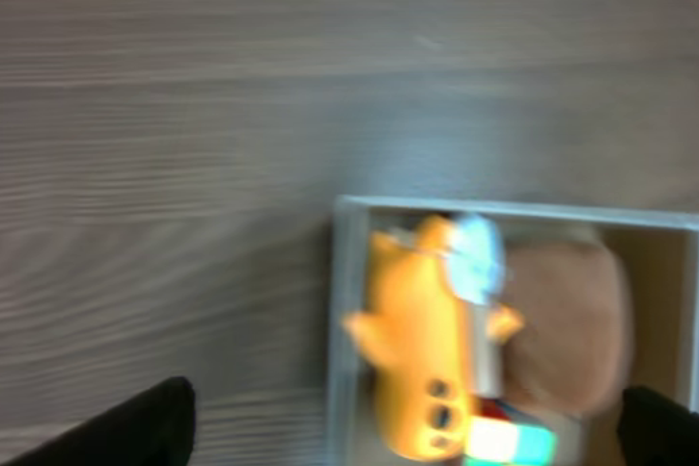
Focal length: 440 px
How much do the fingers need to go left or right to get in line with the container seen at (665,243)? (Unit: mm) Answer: 144 millimeters to the right
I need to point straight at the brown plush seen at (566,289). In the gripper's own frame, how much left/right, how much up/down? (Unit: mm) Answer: 85 millimeters to the right and 54 millimeters down
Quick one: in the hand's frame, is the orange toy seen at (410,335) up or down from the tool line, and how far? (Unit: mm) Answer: 81 millimeters down
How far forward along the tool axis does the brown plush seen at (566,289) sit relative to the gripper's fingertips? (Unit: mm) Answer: around 132 millimeters
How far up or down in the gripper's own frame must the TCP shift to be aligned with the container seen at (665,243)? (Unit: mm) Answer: 35 millimeters down
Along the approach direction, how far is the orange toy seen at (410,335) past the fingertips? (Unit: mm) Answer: around 127 millimeters
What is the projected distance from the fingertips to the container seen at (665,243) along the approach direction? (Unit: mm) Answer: around 151 millimeters
